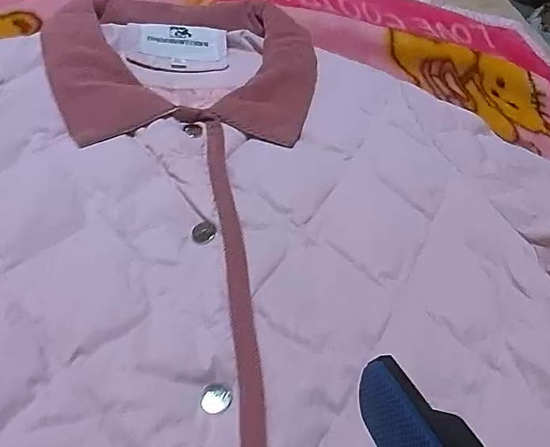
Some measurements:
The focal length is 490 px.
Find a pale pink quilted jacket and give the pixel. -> [78, 295]
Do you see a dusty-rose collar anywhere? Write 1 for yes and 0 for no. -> 1
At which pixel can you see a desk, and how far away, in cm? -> Not visible.
